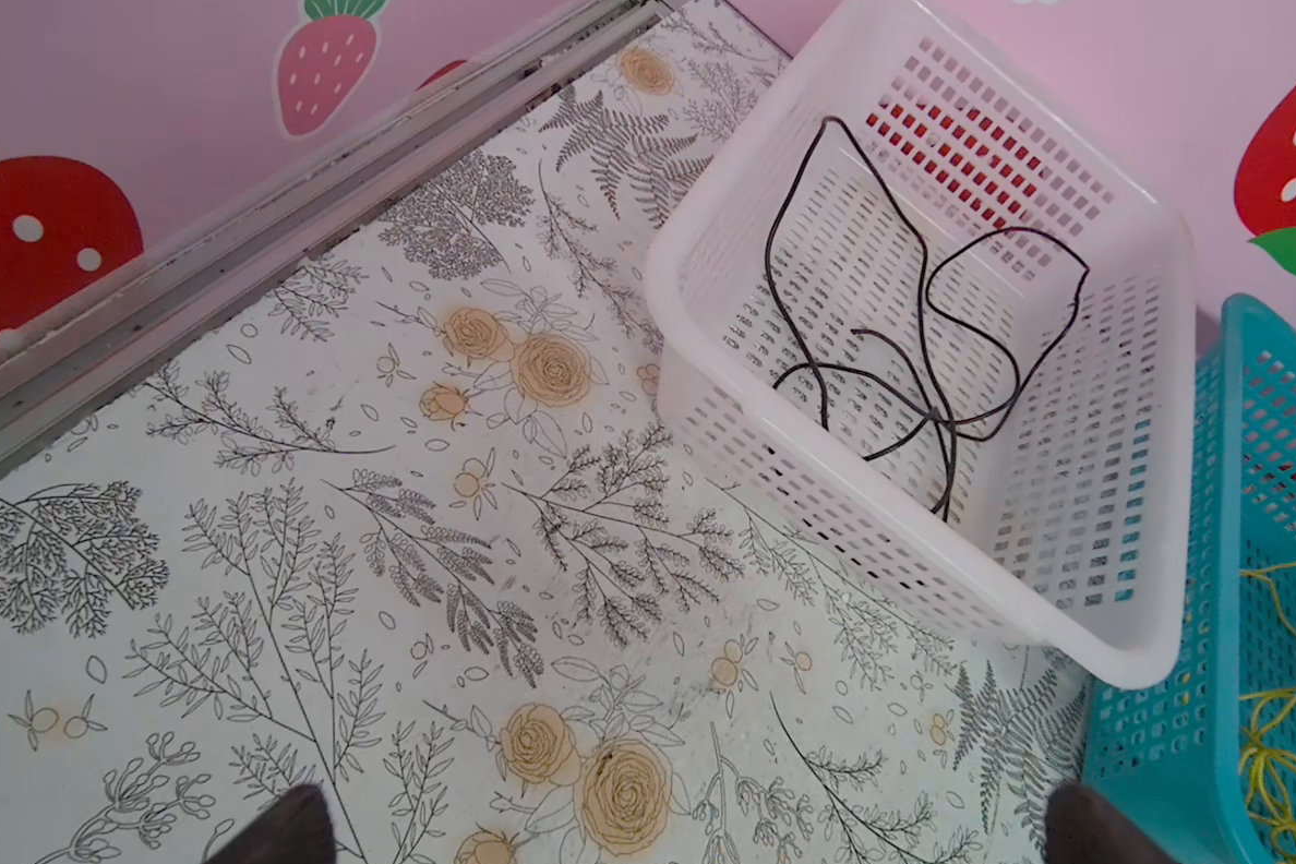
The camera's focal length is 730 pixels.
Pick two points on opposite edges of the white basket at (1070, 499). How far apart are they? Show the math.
Physical size ≈ 26.3 cm
Opposite edges: (717, 156), (1187, 504)
Size in the image = √((1187 - 717)² + (504 - 156)²) = 585 px
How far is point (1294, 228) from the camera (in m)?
0.510
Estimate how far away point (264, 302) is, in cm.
31.8
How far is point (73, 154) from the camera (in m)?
0.280
